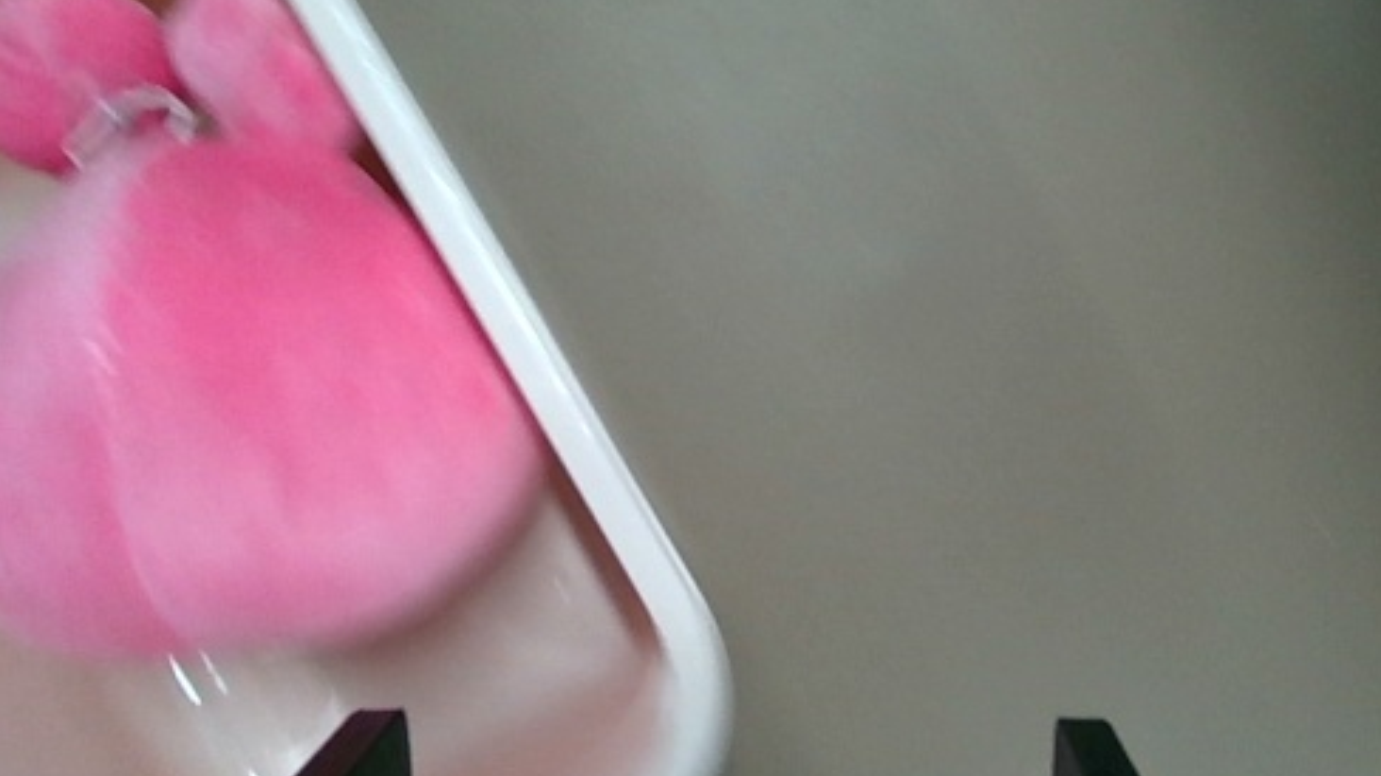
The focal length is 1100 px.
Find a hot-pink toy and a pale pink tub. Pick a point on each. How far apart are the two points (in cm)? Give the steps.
Hot-pink toy: at (216, 420), depth: about 29.8 cm
Pale pink tub: at (561, 695), depth: about 40.3 cm
Offset in the image plane: about 12.9 cm
Depth offset = 40.3 - 29.8 = 10.5 cm
Total distance = sqrt(offset in the image plane^2 + depth offset^2) = sqrt(12.9^2 + 10.5^2) = 16.6 cm
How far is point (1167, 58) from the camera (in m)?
0.46
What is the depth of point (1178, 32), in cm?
45.7
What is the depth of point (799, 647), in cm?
43.7
